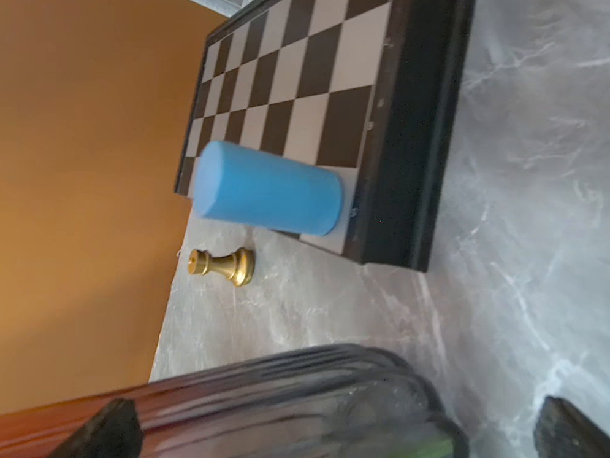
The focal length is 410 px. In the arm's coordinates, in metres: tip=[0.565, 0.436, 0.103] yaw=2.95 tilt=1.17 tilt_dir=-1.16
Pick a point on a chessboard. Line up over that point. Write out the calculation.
Chessboard: pixel (331, 67)
Where the gripper would land: (528, 406)
Offset right in the picture ≈ -0.056 m
Offset up in the picture ≈ 0.144 m
Picture right, in the arm's axes = (cos(yaw), sin(yaw)) = (cos(2.95), sin(2.95)) = (-0.982, 0.190)
Picture up, in the arm's axes = (-sin(yaw), cos(yaw)) = (-0.190, -0.982)
Move = offset right × picture right + offset up × picture up = -0.056 × (-0.982, 0.190) + 0.144 × (-0.190, -0.982) = (0.028, -0.152) m
Target = tip + move = (0.565, 0.436) + (0.028, -0.152) = (0.593, 0.284) m
Distance to move = √(0.028² + (-0.152)²) = 0.155 m
Already lined up (within 0.02 m)? 0.155 ≥ 0.02, so no
